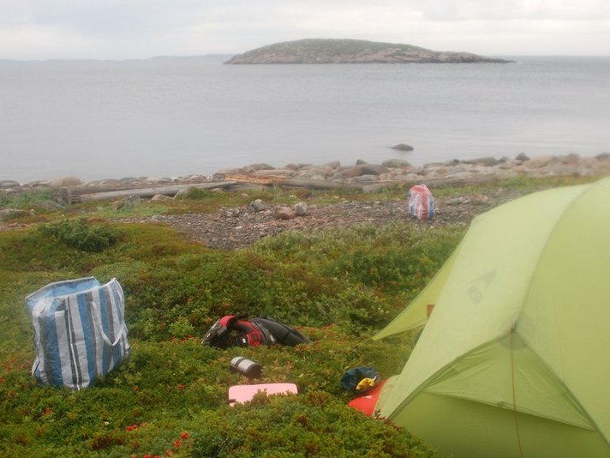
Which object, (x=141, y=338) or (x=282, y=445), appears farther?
(x=141, y=338)

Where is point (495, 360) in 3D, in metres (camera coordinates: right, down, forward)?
(1.62, 1.12, 5.55)

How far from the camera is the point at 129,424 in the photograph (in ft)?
20.6

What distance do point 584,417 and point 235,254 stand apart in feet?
26.3

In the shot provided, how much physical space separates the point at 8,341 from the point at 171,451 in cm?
489

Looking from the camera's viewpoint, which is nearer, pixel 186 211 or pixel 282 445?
pixel 282 445

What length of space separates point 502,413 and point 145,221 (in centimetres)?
1452

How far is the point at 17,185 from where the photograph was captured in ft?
109

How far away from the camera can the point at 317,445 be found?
4.99 meters

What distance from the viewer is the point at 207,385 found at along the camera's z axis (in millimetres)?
7132

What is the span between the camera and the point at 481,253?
7346 millimetres

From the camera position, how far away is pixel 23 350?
851 cm

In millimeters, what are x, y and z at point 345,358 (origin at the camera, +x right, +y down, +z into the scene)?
(494, 1577, 7948)

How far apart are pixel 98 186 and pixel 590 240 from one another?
82.8 feet

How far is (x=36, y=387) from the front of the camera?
22.1 ft

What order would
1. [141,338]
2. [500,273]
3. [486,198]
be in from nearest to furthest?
[500,273], [141,338], [486,198]

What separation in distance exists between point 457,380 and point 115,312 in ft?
11.9

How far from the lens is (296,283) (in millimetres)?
10899

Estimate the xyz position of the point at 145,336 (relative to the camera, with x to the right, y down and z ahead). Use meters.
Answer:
(-2.28, 1.54, 9.35)

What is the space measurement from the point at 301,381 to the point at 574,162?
29777 mm

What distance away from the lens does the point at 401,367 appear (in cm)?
792

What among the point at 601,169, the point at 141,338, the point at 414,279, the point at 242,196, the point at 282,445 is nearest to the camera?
the point at 282,445

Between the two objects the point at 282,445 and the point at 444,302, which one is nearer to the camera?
the point at 282,445
